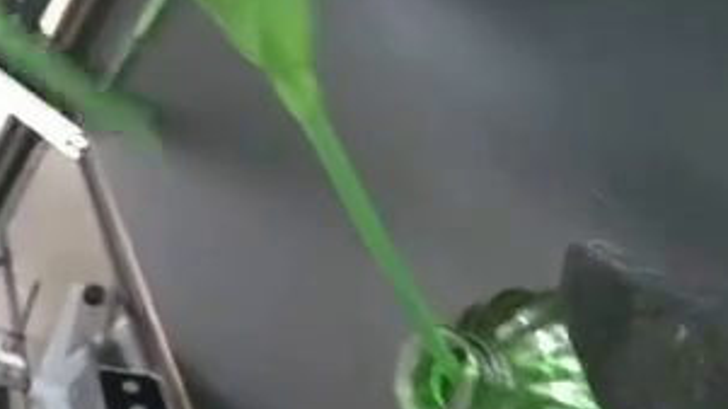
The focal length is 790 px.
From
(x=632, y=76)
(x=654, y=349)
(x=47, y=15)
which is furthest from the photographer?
(x=47, y=15)

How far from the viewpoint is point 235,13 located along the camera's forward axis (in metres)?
0.115

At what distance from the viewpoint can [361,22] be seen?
1.393 feet

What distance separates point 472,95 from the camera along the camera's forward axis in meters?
0.354

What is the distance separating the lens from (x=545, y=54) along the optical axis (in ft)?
1.086

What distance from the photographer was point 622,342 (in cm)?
10.2

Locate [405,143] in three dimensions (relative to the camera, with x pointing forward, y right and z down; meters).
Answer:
(0.374, 0.018, -0.029)

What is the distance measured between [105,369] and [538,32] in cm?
28.6

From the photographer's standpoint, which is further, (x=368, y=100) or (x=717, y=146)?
(x=368, y=100)

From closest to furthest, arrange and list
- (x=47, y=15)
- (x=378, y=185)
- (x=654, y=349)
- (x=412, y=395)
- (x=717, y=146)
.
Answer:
(x=654, y=349), (x=412, y=395), (x=717, y=146), (x=378, y=185), (x=47, y=15)

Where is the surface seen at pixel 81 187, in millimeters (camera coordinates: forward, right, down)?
(642, -242, -13)

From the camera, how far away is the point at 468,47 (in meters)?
0.363

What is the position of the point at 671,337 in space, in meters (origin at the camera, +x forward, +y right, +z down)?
(0.094, 0.033, 0.014)

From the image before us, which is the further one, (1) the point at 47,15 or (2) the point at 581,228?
(1) the point at 47,15

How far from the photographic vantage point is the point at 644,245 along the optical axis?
28.2 cm

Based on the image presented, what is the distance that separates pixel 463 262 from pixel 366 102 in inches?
4.31

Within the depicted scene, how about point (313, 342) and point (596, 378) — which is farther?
point (313, 342)

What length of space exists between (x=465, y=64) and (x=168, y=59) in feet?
0.986

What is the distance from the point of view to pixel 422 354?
0.745 ft

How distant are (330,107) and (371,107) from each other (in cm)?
3.3

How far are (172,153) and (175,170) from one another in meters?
0.016

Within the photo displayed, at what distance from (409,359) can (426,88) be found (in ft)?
0.574

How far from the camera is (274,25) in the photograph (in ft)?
0.387
